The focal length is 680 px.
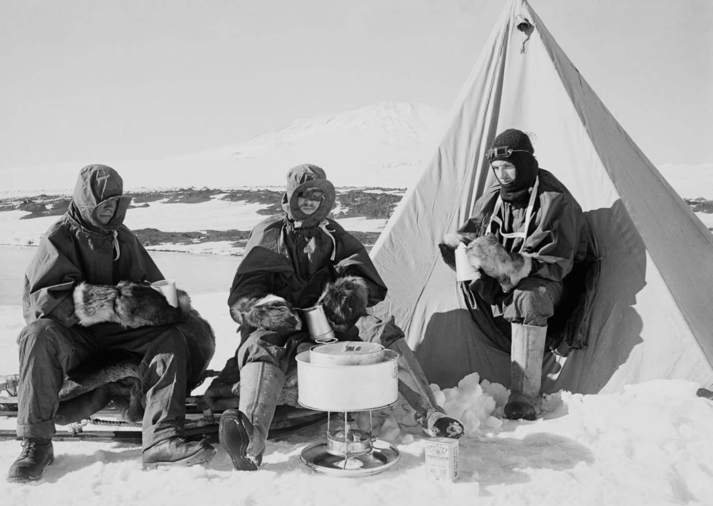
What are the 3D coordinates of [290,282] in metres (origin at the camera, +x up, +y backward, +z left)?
(-0.15, -3.38, 0.33)

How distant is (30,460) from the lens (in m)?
2.80

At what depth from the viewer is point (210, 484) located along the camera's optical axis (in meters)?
2.65

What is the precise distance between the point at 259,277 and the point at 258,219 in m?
14.5

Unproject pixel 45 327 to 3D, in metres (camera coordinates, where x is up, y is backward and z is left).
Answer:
(-0.32, -2.88, 1.34)

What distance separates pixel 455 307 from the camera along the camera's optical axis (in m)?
4.26

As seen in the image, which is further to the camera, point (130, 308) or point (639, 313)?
point (639, 313)

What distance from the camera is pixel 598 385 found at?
3.69 m

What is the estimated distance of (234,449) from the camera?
8.92ft

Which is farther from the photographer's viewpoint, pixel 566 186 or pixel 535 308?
pixel 566 186

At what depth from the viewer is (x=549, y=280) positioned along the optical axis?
3.61m

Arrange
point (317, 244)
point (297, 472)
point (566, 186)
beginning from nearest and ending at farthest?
point (297, 472) → point (317, 244) → point (566, 186)

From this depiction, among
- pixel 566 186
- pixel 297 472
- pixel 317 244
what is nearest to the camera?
pixel 297 472

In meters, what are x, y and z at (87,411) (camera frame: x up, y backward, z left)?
(-0.74, -3.14, 1.26)

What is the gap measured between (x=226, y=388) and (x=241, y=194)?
2048cm

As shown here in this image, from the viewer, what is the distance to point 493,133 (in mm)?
4541

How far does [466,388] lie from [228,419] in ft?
4.89

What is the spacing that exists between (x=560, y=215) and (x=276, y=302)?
5.32ft

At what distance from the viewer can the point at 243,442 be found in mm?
2709

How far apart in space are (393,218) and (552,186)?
3.53 ft

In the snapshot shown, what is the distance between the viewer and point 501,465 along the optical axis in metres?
2.85

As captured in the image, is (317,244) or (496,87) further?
(496,87)

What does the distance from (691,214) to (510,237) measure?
1520 millimetres
